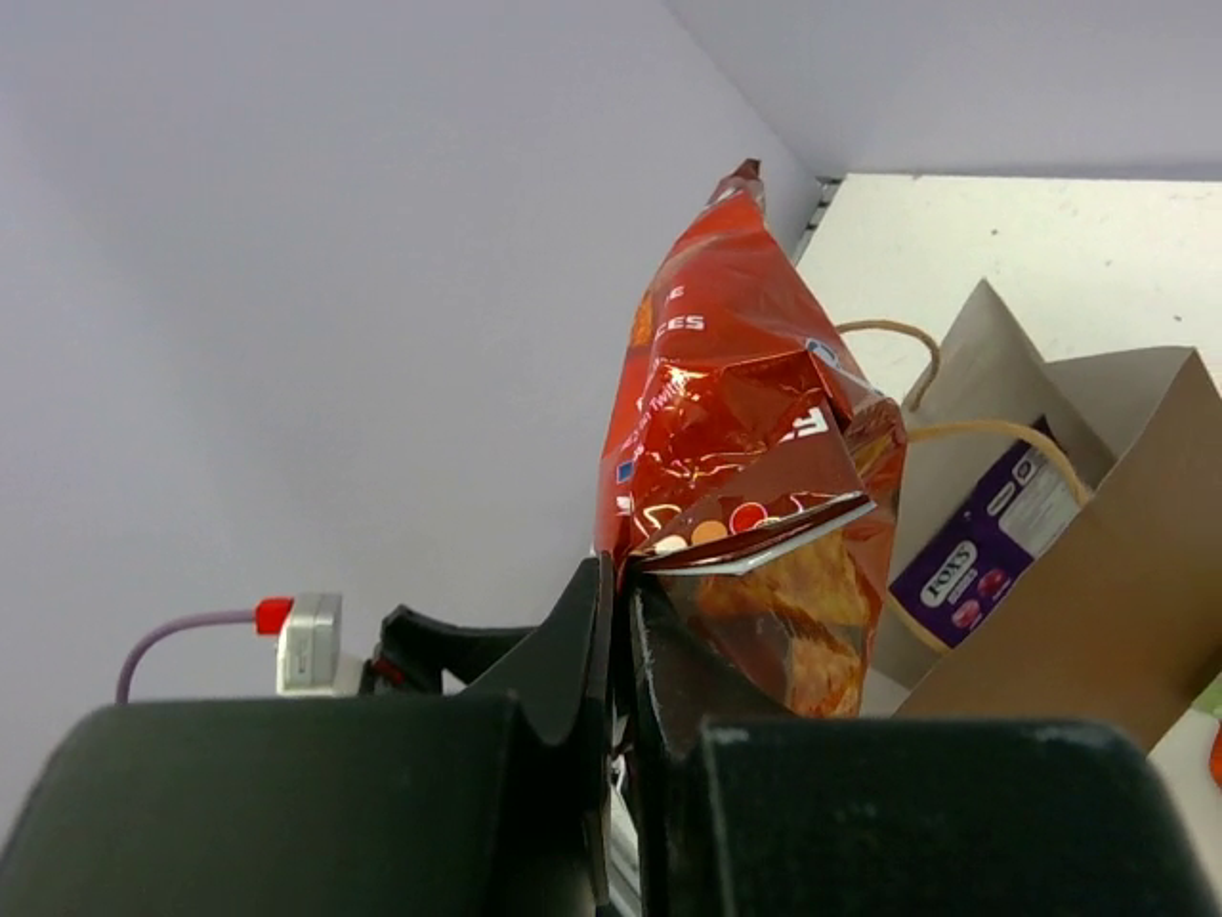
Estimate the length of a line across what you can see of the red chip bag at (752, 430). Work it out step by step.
Actual size ≈ 6.0 cm
Edges: (617, 399), (902, 466)
Apparent size = √((902 - 617)² + (466 - 399)²) = 293 px
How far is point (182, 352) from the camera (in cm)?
57.1
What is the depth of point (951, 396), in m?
0.37
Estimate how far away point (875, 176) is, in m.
0.79
